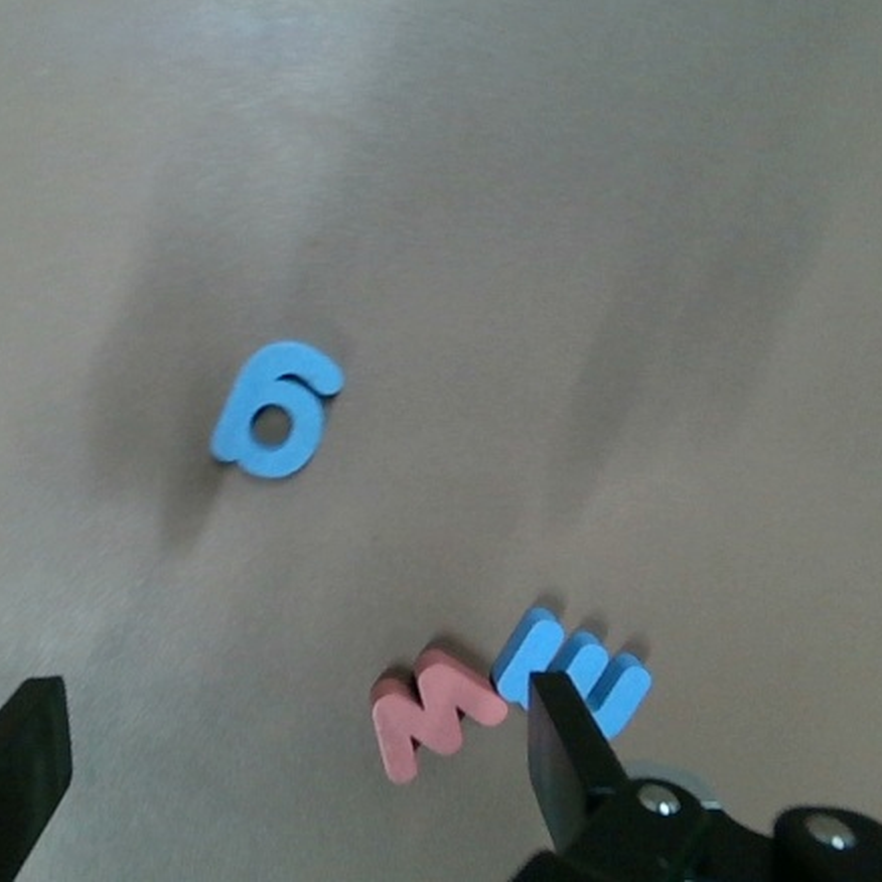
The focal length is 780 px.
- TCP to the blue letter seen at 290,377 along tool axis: 0.03 metres
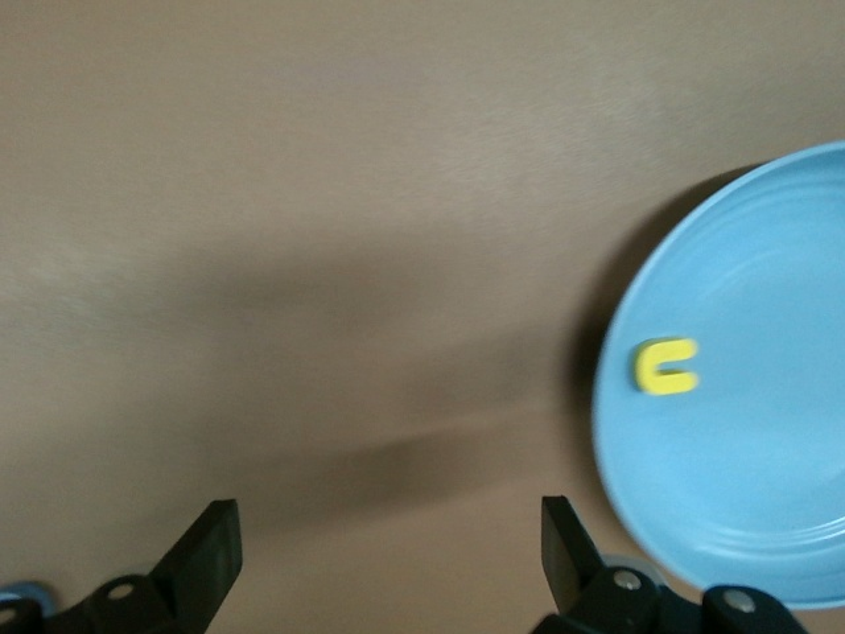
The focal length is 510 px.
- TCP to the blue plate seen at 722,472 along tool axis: 0.06 metres
